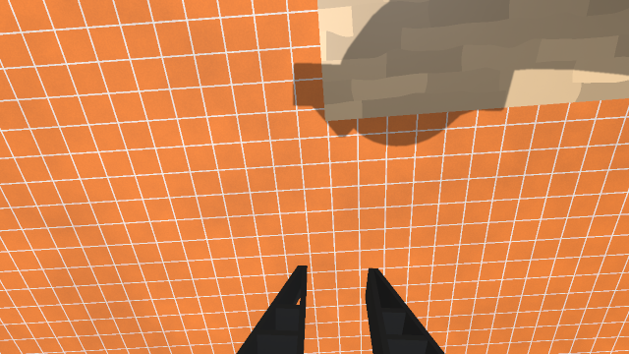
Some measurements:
Looking through the camera, point <105, 181> is about 238 mm away.
From the look of it, point <223, 334> is 302 mm from the camera.
Point <532, 246> sits 264 mm from the camera.
Between point <504, 15> and point <168, 221>, the one that lies farther from the camera is point <168, 221>.
Between point <84, 214> and point <543, 78>, the one that lies farther from the camera is point <84, 214>.
The distance of point <532, 246> from point <168, 221> is about 244 mm.
